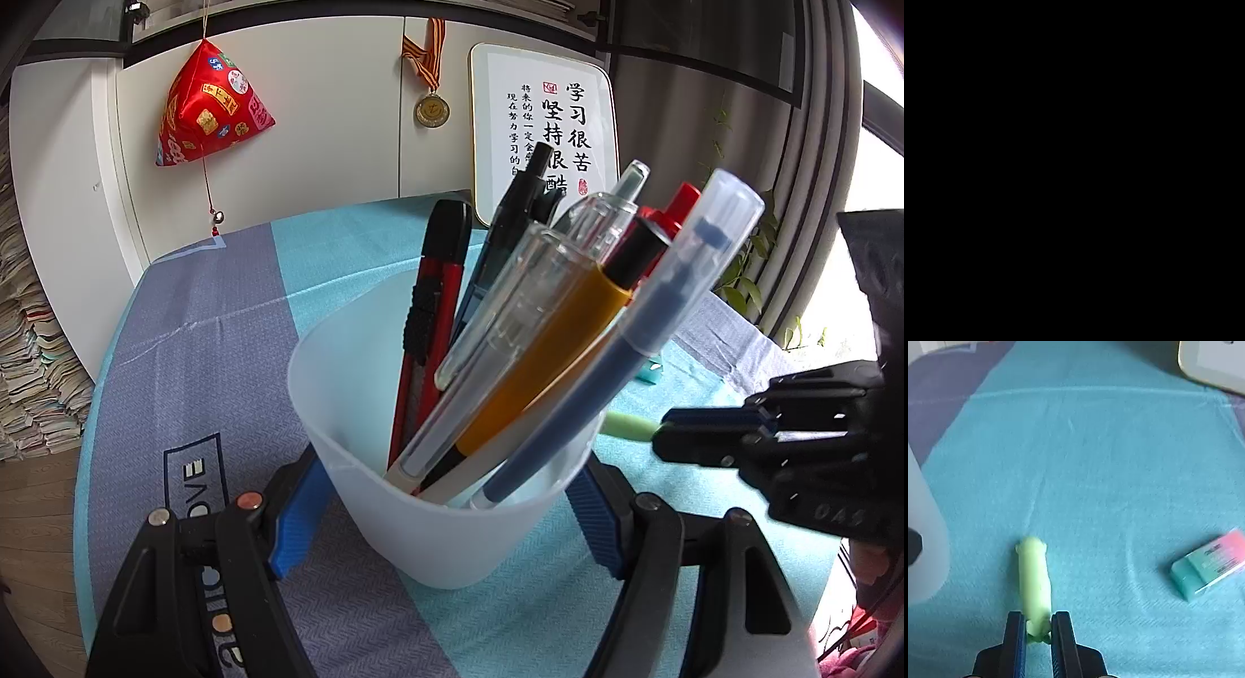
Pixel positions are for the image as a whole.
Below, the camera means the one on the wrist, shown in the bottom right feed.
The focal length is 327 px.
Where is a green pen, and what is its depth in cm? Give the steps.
Position in the image: (1032, 580)
Edges: (1018, 591), (1050, 588)
Span in the image = √((1050 - 1018)² + (591 - 588)²) = 32 px
True span ≈ 1.5 cm
Distance = focal length × true span / span in the image = 327 × 1.5 / 32 = 15.3 cm
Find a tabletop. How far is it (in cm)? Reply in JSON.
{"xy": [1119, 450], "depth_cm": 22.0}
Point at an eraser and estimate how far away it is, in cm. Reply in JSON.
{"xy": [1214, 564], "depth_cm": 14.2}
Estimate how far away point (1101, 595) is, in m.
0.155
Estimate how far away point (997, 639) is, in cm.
14.7
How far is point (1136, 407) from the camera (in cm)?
25.2
